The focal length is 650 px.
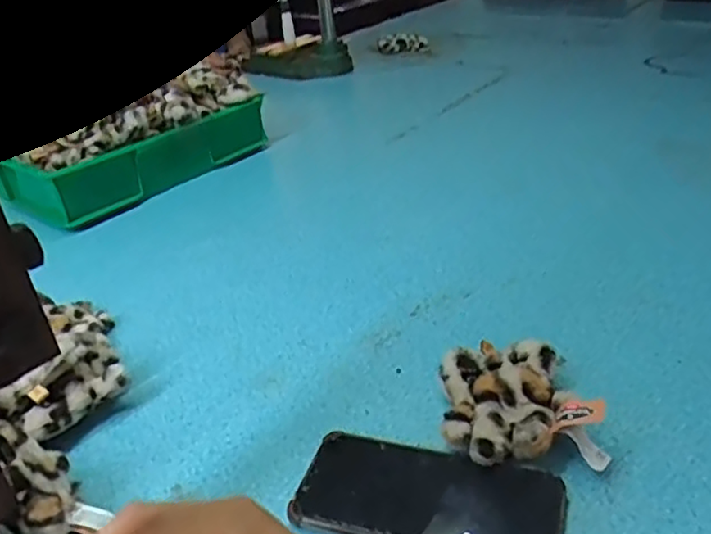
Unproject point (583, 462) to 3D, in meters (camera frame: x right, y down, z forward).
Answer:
(0.151, 0.129, 0.428)

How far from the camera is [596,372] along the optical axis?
51.2 cm

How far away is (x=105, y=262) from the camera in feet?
2.481

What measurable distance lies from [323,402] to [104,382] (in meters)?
0.176

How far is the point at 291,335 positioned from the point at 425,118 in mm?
611

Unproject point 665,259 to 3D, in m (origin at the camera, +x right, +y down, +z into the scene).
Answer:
(0.316, -0.008, 0.660)

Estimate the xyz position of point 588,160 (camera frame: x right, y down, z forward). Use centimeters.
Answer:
(37.2, -16.9, 103.4)

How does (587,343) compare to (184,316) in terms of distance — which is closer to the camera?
(587,343)

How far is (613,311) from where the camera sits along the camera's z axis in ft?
1.914

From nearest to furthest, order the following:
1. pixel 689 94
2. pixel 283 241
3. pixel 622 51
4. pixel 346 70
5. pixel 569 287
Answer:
pixel 569 287 < pixel 283 241 < pixel 689 94 < pixel 622 51 < pixel 346 70

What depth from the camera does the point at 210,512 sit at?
0.898 ft

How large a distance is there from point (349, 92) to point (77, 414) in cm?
97.9

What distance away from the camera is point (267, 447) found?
482 millimetres

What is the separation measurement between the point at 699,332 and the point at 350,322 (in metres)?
0.299

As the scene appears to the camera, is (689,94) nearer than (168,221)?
No

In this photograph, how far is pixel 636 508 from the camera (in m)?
0.407

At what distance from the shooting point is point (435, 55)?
1473mm

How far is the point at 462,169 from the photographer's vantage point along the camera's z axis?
91.6 cm

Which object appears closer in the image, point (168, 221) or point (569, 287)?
point (569, 287)

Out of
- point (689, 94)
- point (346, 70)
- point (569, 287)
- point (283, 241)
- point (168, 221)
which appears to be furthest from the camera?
point (346, 70)

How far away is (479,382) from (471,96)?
806mm

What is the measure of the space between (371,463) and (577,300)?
0.878ft

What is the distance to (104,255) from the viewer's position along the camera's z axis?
77.2cm
